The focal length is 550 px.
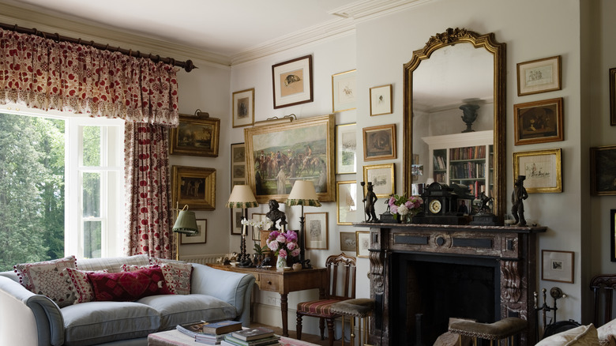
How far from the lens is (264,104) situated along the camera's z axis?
6.77 metres

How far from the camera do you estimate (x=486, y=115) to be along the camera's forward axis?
441 cm

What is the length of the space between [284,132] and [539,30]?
3.07 m

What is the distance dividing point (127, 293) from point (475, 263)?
2.97 metres

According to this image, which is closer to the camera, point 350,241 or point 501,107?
point 501,107

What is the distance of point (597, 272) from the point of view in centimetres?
404

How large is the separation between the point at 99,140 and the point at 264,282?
2.38 meters

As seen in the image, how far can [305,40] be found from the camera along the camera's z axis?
246 inches

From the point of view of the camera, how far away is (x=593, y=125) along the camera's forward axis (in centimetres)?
412

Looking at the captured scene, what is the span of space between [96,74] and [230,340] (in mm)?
3463

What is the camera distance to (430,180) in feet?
15.4

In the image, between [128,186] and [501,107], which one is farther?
[128,186]

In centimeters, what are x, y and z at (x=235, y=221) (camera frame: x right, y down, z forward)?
(-91, 61, 699)

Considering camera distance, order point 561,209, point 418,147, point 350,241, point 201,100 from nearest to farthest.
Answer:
point 561,209 < point 418,147 < point 350,241 < point 201,100

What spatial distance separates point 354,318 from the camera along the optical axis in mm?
4781

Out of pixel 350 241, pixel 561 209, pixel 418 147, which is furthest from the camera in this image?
pixel 350 241

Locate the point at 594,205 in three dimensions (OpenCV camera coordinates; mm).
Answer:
(2123, 243, 4102)

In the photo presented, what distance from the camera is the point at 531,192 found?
4.16m

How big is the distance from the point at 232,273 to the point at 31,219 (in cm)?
420

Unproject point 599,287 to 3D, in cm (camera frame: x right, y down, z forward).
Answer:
(208, 82, 395)

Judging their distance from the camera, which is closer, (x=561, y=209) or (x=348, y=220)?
(x=561, y=209)

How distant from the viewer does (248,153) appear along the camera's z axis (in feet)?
22.2

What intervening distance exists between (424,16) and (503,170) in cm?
154
